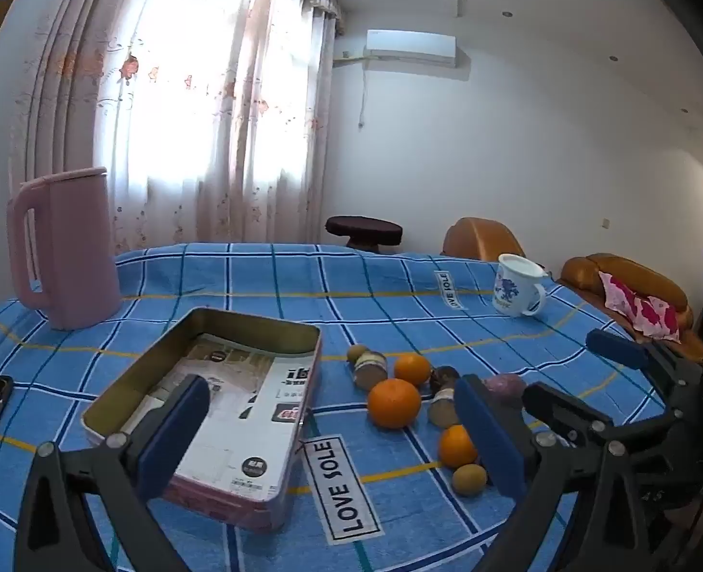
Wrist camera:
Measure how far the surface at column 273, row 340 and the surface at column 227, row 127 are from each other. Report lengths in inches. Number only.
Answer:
51.6
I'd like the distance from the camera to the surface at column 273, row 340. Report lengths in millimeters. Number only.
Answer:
308
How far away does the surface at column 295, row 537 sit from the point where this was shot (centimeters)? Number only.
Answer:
13.1
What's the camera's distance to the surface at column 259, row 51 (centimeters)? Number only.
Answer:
122.6
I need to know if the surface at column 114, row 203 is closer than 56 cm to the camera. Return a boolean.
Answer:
false
